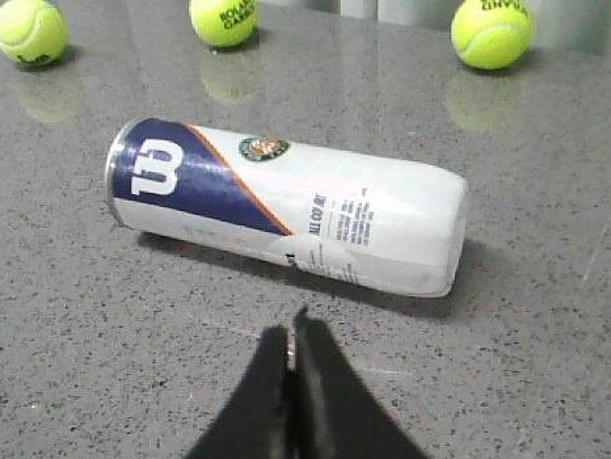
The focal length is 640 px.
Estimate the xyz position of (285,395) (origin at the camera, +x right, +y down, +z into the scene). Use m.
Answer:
(-0.003, 0.023, 0.090)

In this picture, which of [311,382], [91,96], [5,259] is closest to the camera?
[311,382]

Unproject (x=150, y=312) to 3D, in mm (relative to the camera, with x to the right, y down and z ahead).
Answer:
(-90, 48, 376)

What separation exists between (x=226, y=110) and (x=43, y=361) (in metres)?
0.285

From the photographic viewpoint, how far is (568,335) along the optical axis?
0.348 metres

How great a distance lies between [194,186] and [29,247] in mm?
140

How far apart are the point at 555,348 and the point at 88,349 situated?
0.248m

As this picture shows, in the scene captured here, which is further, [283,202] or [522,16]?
[522,16]

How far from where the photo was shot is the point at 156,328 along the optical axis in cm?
36.6

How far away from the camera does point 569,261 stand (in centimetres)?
39.1

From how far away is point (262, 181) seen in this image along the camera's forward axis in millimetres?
357

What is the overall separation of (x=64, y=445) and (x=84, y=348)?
6.0 cm

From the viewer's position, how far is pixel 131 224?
1.321ft

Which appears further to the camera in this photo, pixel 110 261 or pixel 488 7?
pixel 488 7

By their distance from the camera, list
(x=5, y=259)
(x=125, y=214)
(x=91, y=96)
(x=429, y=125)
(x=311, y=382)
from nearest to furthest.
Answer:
1. (x=311, y=382)
2. (x=125, y=214)
3. (x=5, y=259)
4. (x=429, y=125)
5. (x=91, y=96)

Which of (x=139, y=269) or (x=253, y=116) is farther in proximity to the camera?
(x=253, y=116)

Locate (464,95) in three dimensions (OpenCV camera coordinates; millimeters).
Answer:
(138, -116, 560)

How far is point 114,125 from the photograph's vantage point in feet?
1.816

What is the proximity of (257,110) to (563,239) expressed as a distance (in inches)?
10.85

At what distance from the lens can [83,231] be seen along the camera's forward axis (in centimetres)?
43.9

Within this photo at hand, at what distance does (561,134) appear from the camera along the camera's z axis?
1.647 ft

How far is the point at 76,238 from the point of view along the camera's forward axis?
0.434 meters

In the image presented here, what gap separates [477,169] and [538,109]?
0.106 meters
